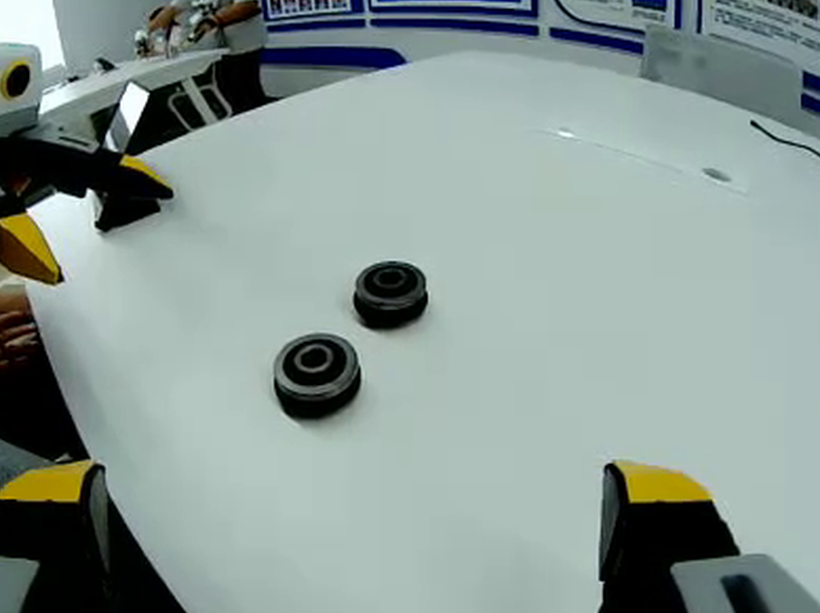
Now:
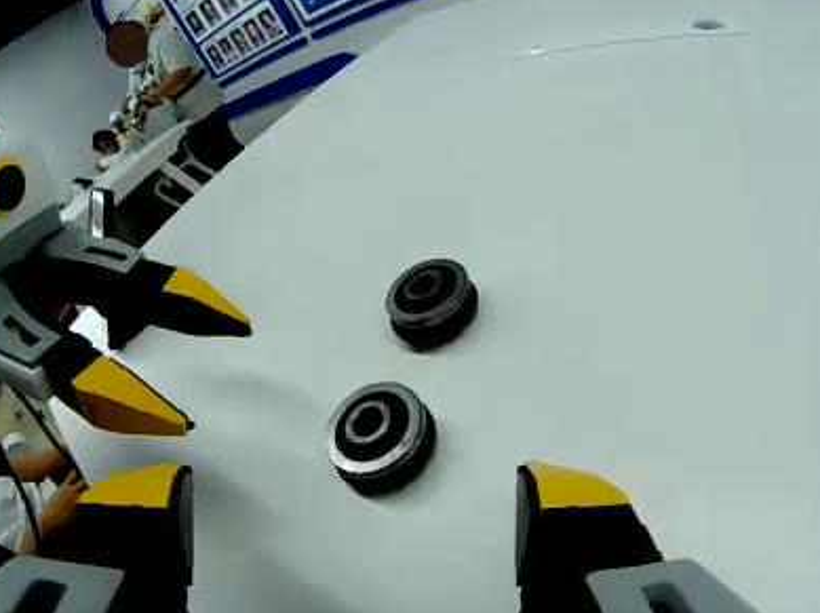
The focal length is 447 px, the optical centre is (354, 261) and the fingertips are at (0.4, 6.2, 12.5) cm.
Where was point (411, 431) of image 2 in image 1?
[343, 377]
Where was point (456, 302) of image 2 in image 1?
[411, 300]
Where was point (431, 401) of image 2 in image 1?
[363, 364]
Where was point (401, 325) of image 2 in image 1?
[362, 300]
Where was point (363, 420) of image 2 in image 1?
[311, 355]
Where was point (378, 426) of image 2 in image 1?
[320, 364]
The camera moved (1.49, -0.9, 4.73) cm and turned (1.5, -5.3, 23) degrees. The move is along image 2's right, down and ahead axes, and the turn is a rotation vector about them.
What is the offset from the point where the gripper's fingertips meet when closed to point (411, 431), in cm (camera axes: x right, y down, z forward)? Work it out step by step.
Same point in image 1: (343, 377)
Lens distortion: too large to triangulate
Depth by eye ≈ 15.1 cm
Right of the camera ≈ 2.0 cm
Down from the camera ≈ 6.1 cm
Offset = (right, down, depth) - fingertips = (2.0, 6.1, 15.1) - (0.4, 6.2, 12.5) = (1.6, -0.1, 2.6) cm
Is that point where the fingertips would close? no
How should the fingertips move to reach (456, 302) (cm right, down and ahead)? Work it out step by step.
Same point in image 1: (411, 300)
Lens distortion: small
With the camera's turn undone = (411, 300) rotated by (-1.5, 5.3, -23) degrees = (466, 278)
Shift in y = 278 - 302 = -24 px
Pixels from centre = 278 - 261 = 17 px
Depth = (focal length * move down - pixels from centre * move ahead) / shift = (447 * (-0.9) - 17 * 4.73) / (-24) = (-402.3 - 80.41) / (-24) = -482.71 / (-24) = 20.1 cm
Right of the camera = (x - centre x) * depth / focal length = (456 - 354) * 20.1 / 447 = 4.6 cm
Down from the camera = (y - centre y) * depth / focal length = (302 - 261) * 20.1 / 447 = 1.8 cm
Offset = (right, down, depth) - fingertips = (4.6, 1.8, 20.1) - (0.4, 6.2, 12.5) = (4.2, -4.4, 7.6) cm
Is that point where the fingertips would close? no
